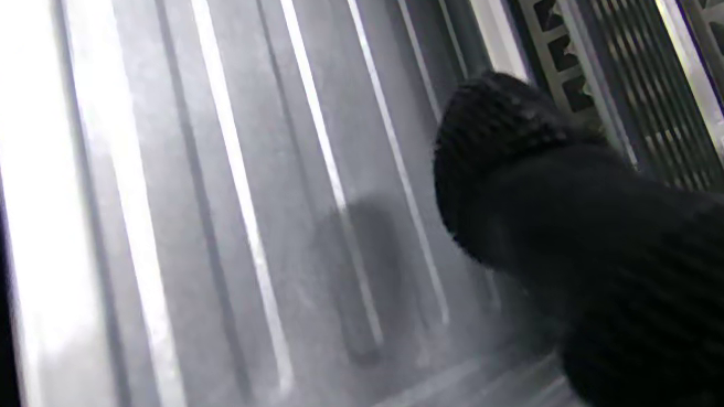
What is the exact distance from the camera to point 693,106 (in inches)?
10.09

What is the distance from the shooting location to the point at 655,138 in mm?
262

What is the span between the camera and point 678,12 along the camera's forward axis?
25.6cm

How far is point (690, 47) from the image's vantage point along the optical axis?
0.26 metres

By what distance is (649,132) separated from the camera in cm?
26.4

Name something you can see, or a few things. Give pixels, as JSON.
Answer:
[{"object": "ribbed silver tray", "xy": [210, 134]}]
